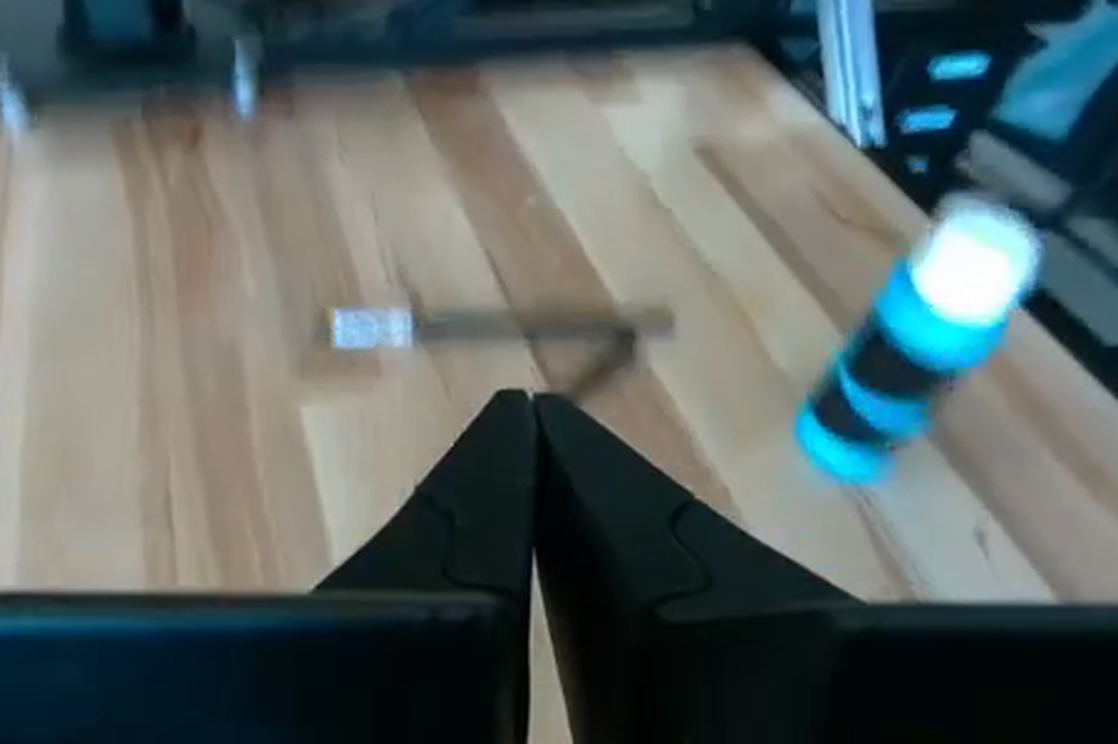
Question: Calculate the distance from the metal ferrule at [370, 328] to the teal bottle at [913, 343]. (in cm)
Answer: 18.2 cm

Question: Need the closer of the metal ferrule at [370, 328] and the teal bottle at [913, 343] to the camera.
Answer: the teal bottle

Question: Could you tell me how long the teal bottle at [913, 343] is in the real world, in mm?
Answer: 104 mm

